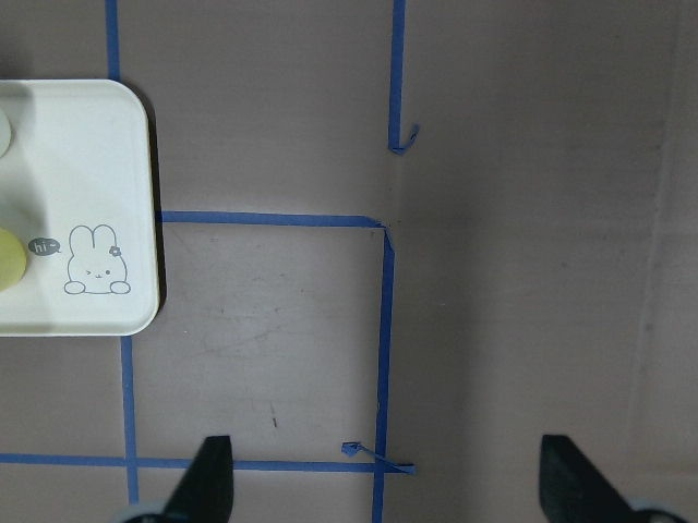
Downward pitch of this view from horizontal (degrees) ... 80°
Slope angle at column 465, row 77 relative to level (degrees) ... 0°
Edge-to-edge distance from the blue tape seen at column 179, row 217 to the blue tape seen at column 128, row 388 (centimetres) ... 11.4 centimetres
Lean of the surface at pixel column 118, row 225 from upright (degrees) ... 89°
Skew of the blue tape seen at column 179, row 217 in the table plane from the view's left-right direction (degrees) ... 2°
